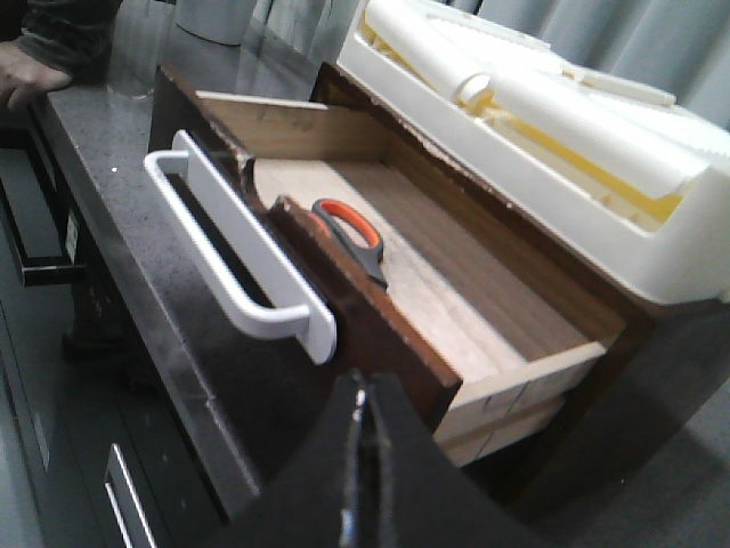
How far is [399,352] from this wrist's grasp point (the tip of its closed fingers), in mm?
103

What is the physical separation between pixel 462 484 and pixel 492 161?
0.987ft

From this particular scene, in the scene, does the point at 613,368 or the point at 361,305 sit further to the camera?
the point at 613,368

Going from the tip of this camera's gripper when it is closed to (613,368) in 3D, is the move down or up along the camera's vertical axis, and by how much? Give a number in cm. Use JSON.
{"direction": "down", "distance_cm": 2.2}

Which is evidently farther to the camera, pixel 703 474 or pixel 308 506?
pixel 703 474

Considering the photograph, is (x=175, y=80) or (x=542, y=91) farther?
(x=175, y=80)

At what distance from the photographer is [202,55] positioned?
40.92 inches

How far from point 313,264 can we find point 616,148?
0.549 ft

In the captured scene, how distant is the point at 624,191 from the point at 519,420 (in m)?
0.13

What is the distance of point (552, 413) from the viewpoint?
304 mm

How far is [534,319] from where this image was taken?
39.4cm

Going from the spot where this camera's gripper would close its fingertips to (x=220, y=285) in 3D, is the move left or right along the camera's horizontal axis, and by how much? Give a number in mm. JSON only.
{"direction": "left", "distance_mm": 70}

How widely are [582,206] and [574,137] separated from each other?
0.04 metres

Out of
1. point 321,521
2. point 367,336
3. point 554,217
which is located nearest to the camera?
point 321,521

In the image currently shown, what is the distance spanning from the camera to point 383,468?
0.256 feet

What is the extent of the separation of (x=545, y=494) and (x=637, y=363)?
0.13 metres

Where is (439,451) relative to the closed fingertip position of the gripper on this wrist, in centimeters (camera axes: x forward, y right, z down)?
(-3.5, 1.0, -0.4)

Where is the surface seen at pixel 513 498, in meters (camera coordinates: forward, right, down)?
(0.338, 0.087, 0.142)

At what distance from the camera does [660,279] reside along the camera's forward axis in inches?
10.90

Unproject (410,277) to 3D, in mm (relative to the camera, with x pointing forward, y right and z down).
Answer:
(386, 28, 11)

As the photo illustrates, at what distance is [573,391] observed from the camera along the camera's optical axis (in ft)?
0.98

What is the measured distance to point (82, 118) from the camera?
0.68 m

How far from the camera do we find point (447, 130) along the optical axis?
38.3 centimetres

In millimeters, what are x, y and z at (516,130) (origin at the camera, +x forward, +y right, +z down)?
(348, 91, -82)

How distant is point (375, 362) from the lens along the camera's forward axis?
9.17 inches

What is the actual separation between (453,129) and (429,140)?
0.02 m

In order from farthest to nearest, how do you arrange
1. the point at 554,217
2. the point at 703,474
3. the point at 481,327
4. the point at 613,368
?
the point at 703,474 → the point at 481,327 → the point at 554,217 → the point at 613,368
